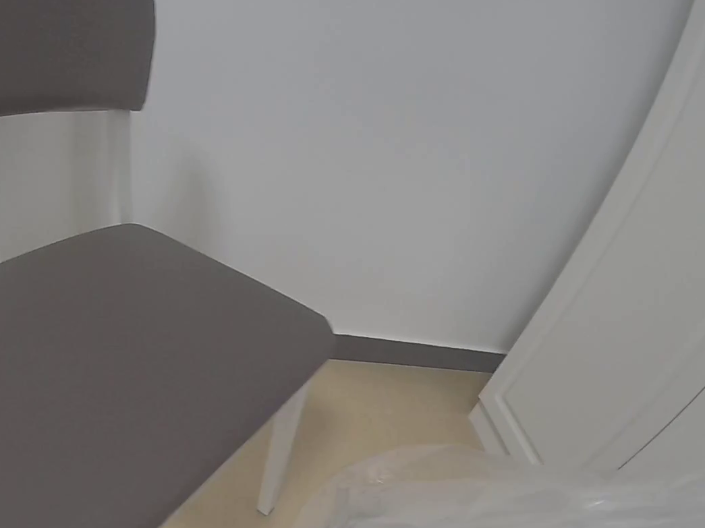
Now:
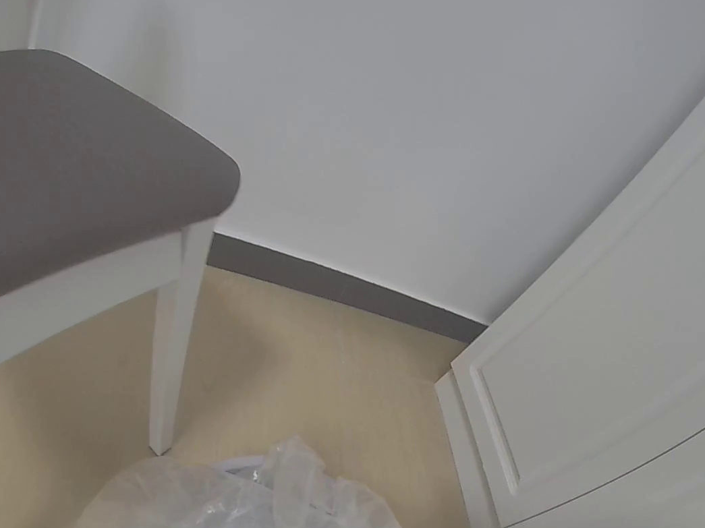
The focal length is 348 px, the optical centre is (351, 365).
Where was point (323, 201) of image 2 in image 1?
[349, 286]
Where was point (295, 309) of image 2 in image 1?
[341, 376]
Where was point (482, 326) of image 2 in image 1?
[500, 356]
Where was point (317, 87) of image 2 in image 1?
[330, 201]
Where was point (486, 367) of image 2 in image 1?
[508, 392]
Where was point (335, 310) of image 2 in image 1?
[373, 369]
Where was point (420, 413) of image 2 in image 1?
[462, 441]
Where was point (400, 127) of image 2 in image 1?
[400, 217]
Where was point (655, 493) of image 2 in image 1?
[657, 467]
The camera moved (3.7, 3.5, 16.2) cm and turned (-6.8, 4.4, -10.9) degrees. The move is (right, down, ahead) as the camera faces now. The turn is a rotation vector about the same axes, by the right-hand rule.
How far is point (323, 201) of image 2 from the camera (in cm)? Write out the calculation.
In image 1: (349, 286)
Lens distortion: too large to triangulate
Estimated depth ≈ 68.4 cm
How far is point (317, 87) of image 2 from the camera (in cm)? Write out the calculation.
In image 1: (330, 201)
Lens distortion: too large to triangulate
Estimated depth ≈ 50.4 cm
